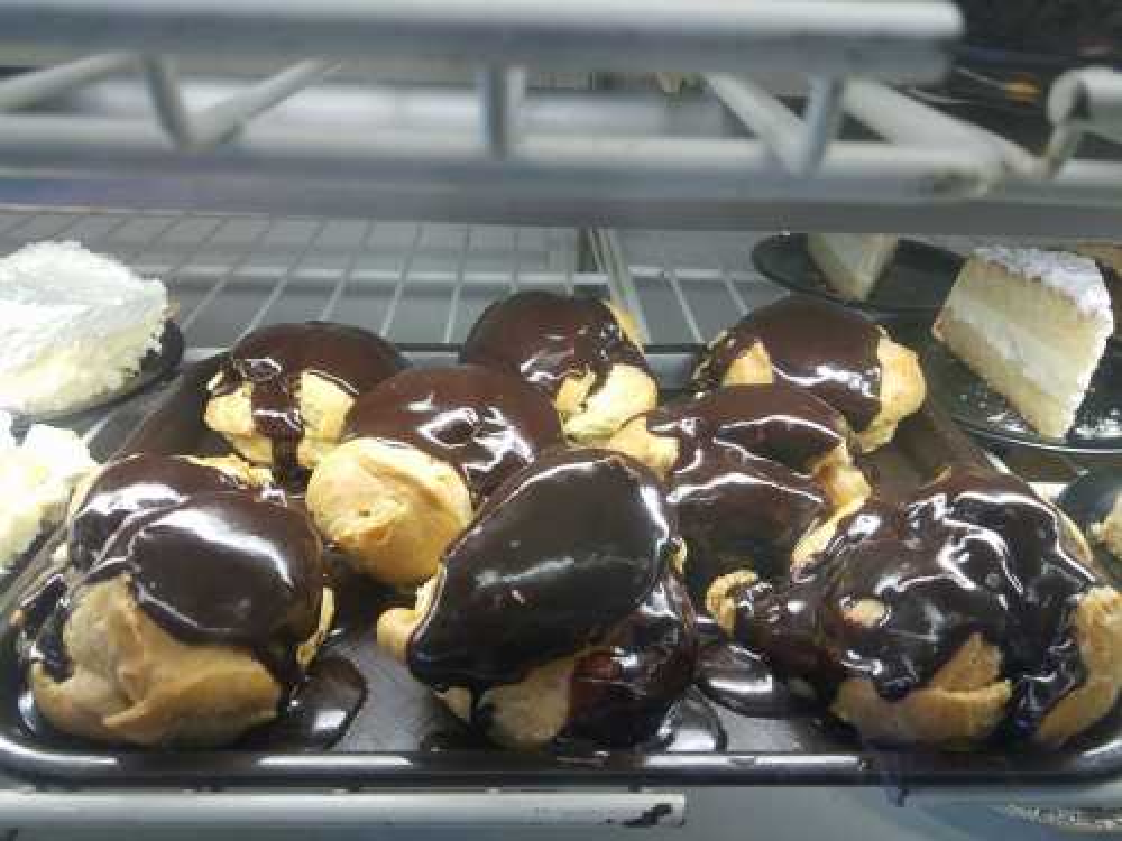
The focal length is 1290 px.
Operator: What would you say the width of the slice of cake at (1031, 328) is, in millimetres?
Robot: roughly 70 millimetres
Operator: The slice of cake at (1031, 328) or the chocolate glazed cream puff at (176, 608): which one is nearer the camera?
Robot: the chocolate glazed cream puff
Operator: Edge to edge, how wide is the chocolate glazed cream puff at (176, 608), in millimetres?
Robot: roughly 83 millimetres
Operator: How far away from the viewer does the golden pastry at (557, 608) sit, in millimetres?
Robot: roughly 357 millimetres
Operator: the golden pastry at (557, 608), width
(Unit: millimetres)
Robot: roughly 86 millimetres
